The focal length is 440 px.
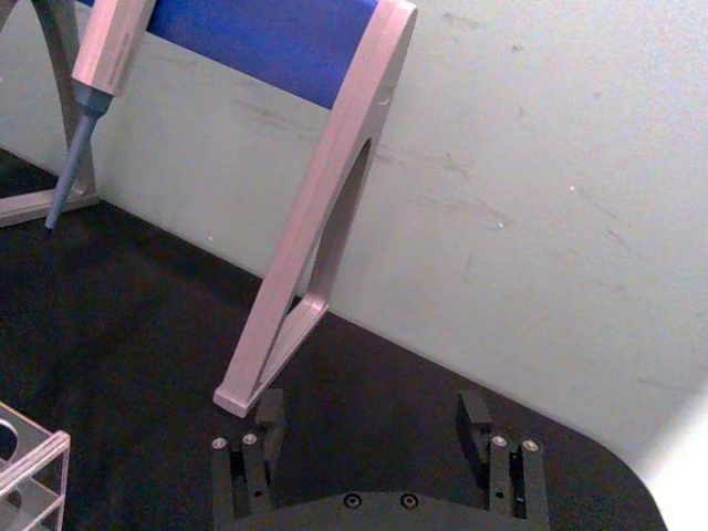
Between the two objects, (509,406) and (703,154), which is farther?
(509,406)

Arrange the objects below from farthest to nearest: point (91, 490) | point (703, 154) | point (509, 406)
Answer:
point (509, 406) → point (703, 154) → point (91, 490)

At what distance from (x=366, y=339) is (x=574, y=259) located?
20.4 cm

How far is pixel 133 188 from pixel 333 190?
0.316 m

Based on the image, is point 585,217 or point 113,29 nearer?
point 113,29

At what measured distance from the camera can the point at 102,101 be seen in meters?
0.272

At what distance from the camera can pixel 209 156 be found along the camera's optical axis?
440 millimetres

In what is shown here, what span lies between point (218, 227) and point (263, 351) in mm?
220

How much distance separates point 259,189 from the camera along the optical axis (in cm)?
43.7

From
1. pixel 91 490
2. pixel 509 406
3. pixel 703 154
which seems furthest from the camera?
pixel 509 406

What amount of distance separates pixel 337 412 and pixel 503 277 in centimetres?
19.3

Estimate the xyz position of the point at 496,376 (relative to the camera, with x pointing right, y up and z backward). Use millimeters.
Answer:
(145, -111, -435)

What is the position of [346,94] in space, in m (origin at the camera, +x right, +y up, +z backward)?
(-0.003, 0.099, -0.252)

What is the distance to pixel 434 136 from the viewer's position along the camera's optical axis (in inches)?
14.73

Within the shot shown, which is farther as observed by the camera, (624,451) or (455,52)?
(624,451)

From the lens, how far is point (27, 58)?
46.3 cm

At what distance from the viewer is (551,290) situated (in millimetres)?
393

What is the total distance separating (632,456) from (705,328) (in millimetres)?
148

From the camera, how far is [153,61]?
0.423m

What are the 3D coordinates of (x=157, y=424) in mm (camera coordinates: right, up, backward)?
(-121, -99, -270)

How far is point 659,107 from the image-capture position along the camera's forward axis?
32.5 centimetres

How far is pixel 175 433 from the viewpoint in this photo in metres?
0.269

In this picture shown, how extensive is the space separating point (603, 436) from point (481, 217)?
0.253m
